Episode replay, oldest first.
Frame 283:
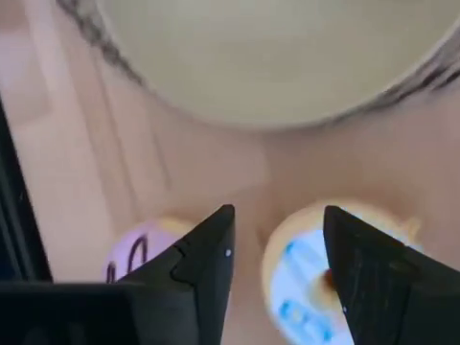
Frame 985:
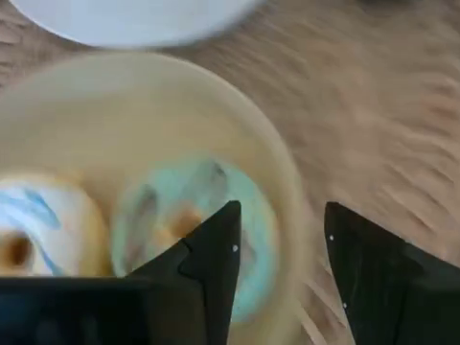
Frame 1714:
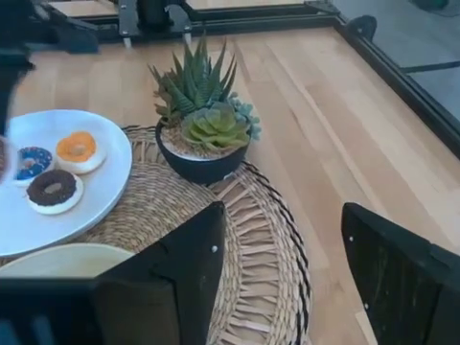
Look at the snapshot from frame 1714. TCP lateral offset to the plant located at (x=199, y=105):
left by 6.9 cm
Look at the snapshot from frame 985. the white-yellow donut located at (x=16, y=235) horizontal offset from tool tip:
left by 12.7 cm
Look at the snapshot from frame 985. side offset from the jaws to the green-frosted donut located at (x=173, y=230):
left by 5.1 cm
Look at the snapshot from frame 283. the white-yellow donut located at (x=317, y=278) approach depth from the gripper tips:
3.8 cm
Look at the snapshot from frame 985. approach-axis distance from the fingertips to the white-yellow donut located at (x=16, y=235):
3.4 cm
